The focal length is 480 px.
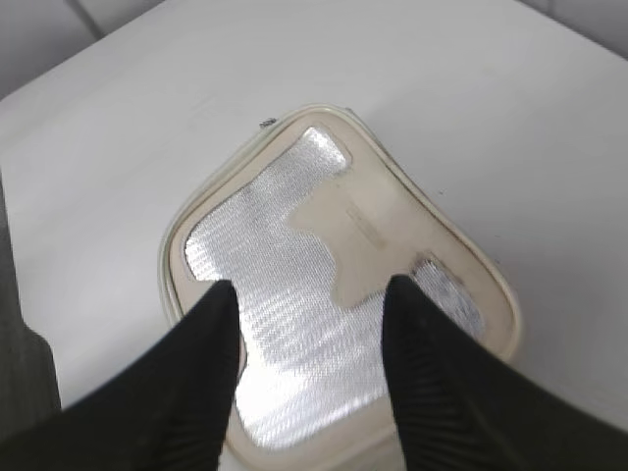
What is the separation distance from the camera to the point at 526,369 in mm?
261

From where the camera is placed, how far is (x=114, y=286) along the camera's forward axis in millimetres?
409

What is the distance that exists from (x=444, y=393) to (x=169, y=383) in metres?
0.04

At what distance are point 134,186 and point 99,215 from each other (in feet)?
0.14

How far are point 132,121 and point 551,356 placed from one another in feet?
1.52

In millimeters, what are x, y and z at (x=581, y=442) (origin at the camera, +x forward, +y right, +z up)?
(58, 32, -27)

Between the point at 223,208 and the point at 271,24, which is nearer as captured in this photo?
the point at 223,208

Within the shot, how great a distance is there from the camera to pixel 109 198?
1.563 ft

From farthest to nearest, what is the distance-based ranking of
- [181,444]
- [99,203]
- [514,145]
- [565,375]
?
[99,203] → [514,145] → [565,375] → [181,444]

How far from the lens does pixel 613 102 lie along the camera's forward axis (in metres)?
0.34

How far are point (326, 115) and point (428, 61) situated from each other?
0.19m

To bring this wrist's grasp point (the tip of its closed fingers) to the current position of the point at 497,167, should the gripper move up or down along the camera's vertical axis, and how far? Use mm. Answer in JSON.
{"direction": "up", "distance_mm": 61}

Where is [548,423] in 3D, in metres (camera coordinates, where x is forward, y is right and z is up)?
(0.063, 0.030, -0.027)

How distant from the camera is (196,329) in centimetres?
9.2

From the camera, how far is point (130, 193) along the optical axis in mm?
470

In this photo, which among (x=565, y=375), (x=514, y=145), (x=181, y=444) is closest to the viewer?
(x=181, y=444)

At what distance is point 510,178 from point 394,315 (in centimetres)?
26.2

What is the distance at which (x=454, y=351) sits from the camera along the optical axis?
0.274 feet

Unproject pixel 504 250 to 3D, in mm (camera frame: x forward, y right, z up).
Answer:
(307, 120, -21)

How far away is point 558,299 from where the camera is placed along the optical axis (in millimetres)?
277

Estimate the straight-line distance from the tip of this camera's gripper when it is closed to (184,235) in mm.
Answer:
173

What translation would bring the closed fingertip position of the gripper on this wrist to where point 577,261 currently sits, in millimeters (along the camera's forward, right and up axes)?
(165, 155, 0)

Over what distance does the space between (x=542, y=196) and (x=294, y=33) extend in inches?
12.45

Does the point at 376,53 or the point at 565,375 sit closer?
the point at 565,375

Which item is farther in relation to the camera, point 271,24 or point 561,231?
point 271,24

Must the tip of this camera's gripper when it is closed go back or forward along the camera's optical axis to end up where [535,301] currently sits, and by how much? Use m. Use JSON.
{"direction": "forward", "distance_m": 0.160}

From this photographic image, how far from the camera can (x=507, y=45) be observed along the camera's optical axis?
400 mm
